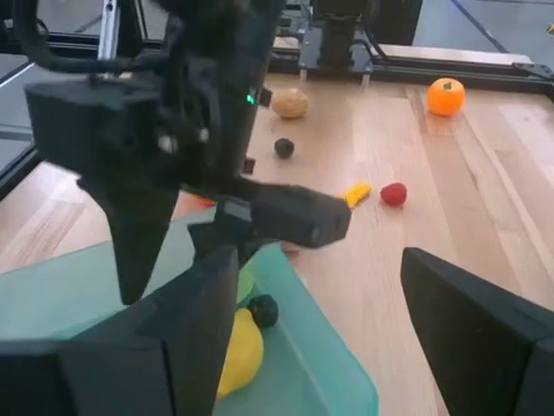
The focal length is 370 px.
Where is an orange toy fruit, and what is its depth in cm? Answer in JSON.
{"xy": [447, 88], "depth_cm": 53.1}
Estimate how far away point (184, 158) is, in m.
0.18
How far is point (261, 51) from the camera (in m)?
0.18
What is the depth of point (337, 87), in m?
0.62
